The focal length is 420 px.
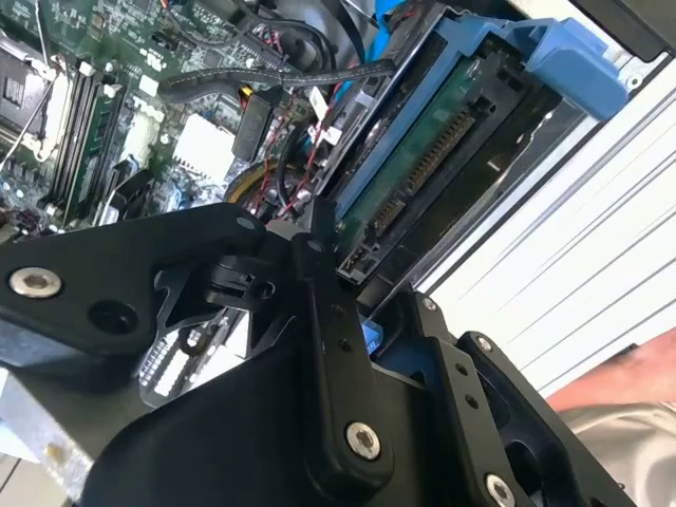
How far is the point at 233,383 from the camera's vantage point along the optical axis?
0.236 ft

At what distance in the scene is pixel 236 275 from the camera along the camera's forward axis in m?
0.105

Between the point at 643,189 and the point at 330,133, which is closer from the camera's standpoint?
the point at 330,133

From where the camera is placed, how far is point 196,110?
0.327m

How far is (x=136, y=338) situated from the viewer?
0.217 feet

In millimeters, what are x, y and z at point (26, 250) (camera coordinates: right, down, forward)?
(-52, 0, 69)

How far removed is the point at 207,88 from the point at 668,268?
1.332 feet

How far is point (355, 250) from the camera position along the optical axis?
0.131 m

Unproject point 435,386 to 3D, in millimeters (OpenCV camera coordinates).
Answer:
(22, 30, 92)

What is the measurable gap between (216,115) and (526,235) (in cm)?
28.1

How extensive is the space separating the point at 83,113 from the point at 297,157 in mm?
182

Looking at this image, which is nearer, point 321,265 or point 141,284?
point 141,284

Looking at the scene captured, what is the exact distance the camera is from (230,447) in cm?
6.2

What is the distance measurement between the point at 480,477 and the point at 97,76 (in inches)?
13.92

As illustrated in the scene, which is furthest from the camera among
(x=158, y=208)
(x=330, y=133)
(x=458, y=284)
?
(x=458, y=284)

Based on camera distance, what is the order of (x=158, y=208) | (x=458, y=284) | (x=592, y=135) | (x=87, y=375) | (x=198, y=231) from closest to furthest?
(x=87, y=375) → (x=198, y=231) → (x=592, y=135) → (x=158, y=208) → (x=458, y=284)

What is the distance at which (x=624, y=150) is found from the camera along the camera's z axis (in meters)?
0.317

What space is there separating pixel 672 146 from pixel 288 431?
369 mm

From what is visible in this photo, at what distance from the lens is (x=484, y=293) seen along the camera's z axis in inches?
16.05

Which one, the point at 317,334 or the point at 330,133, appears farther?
the point at 330,133

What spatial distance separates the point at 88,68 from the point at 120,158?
0.077m

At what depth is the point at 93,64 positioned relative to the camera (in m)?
0.318

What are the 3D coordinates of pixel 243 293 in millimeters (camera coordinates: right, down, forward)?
(-24, 11, 108)
